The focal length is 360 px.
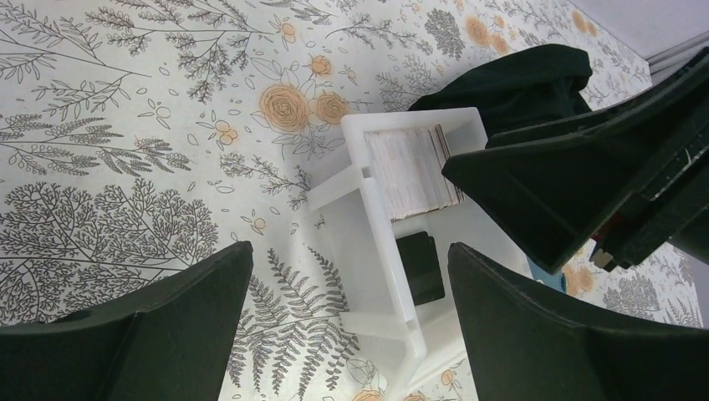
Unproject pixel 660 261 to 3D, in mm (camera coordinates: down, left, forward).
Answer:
(88, -467, 547)

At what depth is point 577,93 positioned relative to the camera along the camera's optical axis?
40.1cm

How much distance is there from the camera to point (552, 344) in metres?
0.073

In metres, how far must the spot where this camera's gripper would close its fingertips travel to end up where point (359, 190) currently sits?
0.069

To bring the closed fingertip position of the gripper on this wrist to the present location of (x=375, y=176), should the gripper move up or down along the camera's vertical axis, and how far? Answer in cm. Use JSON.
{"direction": "up", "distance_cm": 3.4}

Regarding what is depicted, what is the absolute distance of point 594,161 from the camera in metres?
0.150

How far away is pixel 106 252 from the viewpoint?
0.646 feet

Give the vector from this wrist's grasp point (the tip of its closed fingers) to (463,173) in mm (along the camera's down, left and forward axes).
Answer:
(-35, -59, 42)

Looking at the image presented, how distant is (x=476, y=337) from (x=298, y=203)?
0.568ft

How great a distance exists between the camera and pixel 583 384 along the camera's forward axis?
63mm

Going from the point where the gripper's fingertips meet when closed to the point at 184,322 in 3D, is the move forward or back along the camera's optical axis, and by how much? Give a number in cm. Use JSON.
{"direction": "back", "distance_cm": 5.8}

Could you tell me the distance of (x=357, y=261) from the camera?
243 millimetres

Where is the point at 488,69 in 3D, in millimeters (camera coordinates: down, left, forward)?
(-127, -125, 338)

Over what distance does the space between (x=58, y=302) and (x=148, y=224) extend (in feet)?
0.184

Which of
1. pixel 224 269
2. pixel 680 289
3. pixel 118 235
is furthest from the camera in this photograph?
pixel 680 289

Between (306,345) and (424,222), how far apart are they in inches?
5.68

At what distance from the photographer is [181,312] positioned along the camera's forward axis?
3.51 inches

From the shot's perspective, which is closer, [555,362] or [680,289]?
[555,362]

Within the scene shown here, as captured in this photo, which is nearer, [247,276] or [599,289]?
[247,276]

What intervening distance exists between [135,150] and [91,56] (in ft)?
0.207

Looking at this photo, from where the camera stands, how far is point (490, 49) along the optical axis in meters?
0.435

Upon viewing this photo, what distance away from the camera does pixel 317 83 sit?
0.964 ft

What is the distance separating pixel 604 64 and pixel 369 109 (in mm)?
520

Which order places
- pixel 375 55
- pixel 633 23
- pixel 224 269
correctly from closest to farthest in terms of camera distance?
pixel 224 269
pixel 375 55
pixel 633 23

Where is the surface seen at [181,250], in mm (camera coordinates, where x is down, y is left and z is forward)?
(28, 106, 216)

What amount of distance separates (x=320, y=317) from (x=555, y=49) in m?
0.323

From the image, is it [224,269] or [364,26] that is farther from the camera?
[364,26]
